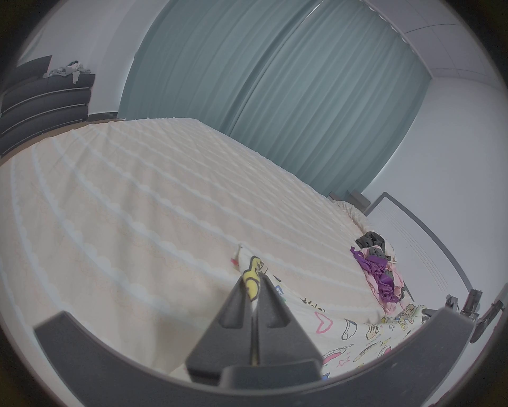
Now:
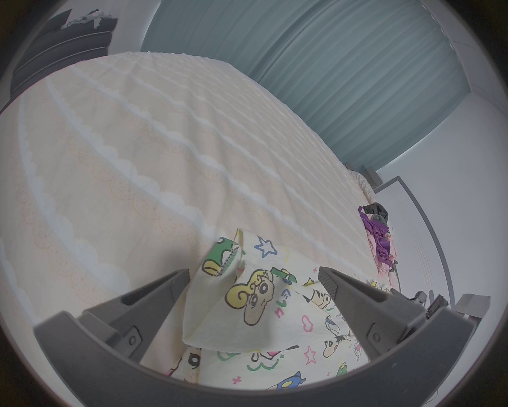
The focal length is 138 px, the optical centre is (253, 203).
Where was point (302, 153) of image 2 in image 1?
[273, 216]
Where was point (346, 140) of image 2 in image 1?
[324, 172]
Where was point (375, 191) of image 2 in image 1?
[366, 214]
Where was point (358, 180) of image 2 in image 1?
[346, 210]
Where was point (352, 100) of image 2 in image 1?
[322, 132]
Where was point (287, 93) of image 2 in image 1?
[258, 140]
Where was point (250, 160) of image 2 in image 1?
[193, 269]
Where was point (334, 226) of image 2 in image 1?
[318, 302]
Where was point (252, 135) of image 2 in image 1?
[202, 224]
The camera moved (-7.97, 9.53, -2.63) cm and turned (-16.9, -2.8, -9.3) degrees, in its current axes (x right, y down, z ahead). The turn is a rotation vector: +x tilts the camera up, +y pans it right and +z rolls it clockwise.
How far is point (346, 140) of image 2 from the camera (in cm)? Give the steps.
Match in image 1: (324, 172)
Lens distortion: too large to triangulate
Estimated depth ≈ 124.0 cm
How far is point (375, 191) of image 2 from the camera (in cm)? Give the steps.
Match in image 1: (366, 214)
Lens distortion: too large to triangulate
Estimated depth ≈ 125.9 cm
